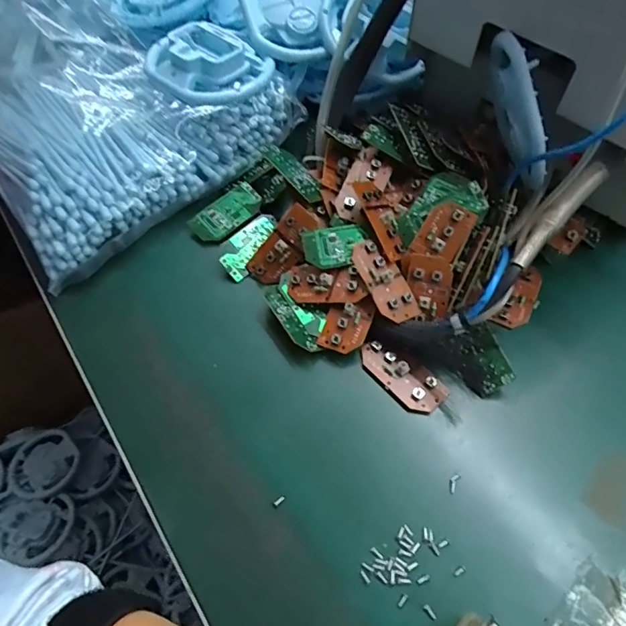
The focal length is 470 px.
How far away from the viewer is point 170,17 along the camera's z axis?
0.441m

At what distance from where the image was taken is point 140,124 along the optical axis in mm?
392

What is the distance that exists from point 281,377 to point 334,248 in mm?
96

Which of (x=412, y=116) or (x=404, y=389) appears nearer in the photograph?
(x=404, y=389)

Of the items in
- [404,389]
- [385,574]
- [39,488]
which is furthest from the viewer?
[39,488]

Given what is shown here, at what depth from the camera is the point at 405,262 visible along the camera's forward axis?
0.322m

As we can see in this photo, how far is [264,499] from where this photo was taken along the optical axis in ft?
0.871

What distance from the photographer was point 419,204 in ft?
1.112

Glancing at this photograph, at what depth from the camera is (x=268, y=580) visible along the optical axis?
24.1 centimetres

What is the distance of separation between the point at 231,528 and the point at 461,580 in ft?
0.409

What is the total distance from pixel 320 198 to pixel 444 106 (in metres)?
0.158

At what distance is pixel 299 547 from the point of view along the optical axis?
0.251 m

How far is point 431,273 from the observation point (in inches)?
12.36

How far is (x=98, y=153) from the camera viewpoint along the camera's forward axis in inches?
14.84

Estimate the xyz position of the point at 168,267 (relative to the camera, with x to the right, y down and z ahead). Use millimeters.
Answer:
(-110, -35, 358)

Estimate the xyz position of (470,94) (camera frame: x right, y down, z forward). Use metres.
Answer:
(0.134, -0.185, 0.397)

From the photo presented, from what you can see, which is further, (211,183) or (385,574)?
(211,183)

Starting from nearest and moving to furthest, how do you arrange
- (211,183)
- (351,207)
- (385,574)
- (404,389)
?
1. (385,574)
2. (404,389)
3. (351,207)
4. (211,183)

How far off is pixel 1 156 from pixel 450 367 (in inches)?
14.76

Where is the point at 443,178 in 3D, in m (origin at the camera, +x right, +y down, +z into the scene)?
(0.095, -0.098, 0.343)

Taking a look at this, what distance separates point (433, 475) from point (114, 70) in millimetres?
441

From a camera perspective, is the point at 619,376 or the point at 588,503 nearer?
the point at 588,503

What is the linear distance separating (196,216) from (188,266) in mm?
45
